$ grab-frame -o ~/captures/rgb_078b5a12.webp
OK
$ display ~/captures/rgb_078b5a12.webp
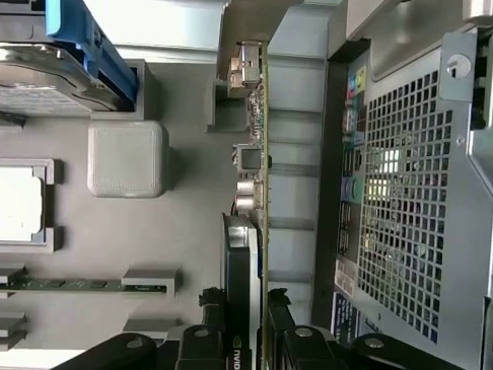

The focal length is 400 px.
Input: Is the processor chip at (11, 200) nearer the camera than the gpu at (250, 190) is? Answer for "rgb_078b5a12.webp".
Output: no
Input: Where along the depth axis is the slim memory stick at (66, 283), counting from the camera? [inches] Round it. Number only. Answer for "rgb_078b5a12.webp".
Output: 11
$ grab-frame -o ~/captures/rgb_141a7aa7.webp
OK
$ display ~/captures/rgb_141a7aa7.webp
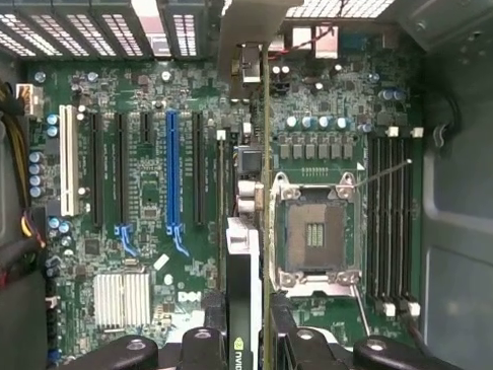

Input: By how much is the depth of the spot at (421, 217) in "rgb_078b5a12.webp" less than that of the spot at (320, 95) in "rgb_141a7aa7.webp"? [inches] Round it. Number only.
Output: 6
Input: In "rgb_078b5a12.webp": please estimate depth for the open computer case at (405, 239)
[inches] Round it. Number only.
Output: 8
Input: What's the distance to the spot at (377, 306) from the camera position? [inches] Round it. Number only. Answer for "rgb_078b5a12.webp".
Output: 9
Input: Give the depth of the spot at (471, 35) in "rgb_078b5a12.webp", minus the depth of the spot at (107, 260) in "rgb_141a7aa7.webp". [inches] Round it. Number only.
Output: -7
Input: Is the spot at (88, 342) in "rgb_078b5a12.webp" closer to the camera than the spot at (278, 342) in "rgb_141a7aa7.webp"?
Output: no
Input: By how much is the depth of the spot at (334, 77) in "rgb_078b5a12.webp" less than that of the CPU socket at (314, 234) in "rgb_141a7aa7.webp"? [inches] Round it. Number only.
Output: 2
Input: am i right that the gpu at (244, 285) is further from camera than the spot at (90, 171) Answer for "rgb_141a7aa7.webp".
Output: no
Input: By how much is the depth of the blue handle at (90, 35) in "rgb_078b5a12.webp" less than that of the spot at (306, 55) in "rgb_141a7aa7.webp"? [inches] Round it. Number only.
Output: 7
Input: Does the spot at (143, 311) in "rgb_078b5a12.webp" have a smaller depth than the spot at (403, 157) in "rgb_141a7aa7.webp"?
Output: yes
